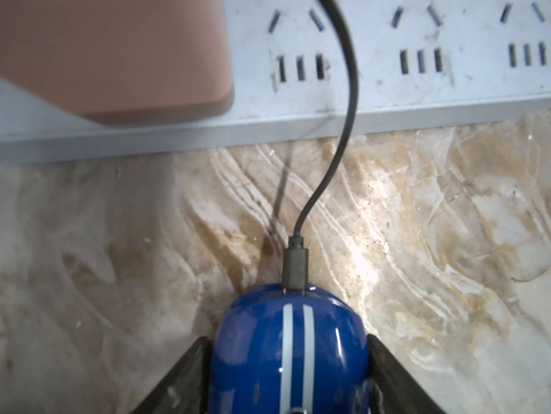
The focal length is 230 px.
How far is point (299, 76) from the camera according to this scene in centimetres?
7.6

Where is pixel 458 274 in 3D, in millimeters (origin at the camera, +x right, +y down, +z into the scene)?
(87, 30, 104)

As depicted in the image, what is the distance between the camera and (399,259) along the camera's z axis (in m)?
0.103

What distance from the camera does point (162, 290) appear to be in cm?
9.5

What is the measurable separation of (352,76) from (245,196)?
5.6 centimetres

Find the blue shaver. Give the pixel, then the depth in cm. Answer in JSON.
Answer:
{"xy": [257, 365], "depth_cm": 6.5}

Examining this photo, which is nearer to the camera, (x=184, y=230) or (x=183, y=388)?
(x=183, y=388)

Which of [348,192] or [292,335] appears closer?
[292,335]

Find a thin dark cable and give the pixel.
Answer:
[353,107]

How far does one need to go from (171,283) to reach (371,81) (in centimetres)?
10.1

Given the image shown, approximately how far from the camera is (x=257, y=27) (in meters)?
0.073

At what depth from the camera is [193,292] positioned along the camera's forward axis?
0.095m

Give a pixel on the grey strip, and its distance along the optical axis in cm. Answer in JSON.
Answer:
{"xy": [461, 93], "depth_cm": 7.9}

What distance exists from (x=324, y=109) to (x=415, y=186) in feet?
0.201

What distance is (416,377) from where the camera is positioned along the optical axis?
0.101 metres

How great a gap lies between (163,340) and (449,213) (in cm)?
13.6

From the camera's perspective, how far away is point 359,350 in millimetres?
72

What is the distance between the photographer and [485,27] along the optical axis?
0.080 meters

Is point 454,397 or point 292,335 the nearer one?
point 292,335

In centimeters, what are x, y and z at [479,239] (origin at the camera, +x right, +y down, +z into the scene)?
(9.8, 1.5, 10.6)
